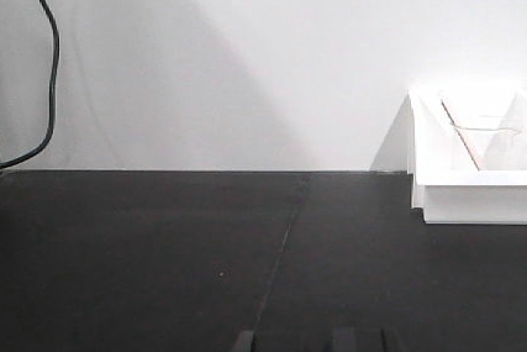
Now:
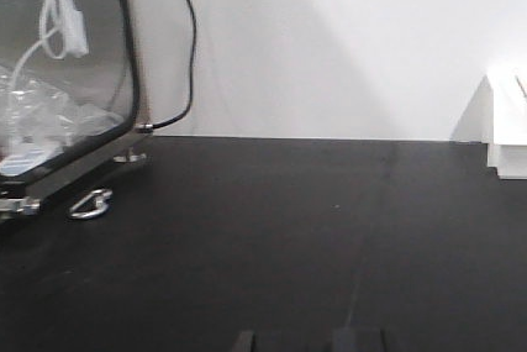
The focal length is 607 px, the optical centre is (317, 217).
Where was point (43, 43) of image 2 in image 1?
out of view
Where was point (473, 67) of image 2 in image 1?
[392, 87]
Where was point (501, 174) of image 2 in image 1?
[428, 218]
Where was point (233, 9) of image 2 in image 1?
[104, 17]
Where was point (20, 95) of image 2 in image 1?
out of view
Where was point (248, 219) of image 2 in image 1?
[99, 299]
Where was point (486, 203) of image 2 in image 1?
[409, 262]
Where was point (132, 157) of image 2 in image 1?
out of view
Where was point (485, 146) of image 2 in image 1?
[410, 179]
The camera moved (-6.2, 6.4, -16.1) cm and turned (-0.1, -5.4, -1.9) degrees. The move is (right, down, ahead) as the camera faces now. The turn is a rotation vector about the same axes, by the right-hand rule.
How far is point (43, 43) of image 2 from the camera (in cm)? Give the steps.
Same point in image 1: out of view, so can't triangulate
Estimated depth: about 77.8 cm
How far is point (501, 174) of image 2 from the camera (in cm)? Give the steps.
Same point in image 1: (428, 218)
Lens distortion: small
With the camera's turn undone = (428, 218) rotated by (0.1, 5.4, 1.9) degrees = (488, 222)
Parallax in y = 222 - 174 = 48 px
Pixels from centre = 222 - 217 = 5 px
Depth = (focal length * move down - pixels from centre * move ahead) / parallax = (607 * 6.4 - 5 * (-16.1)) / 48 = (3884.8 - (-80.5)) / 48 = 3965.3 / 48 = 82.6 cm
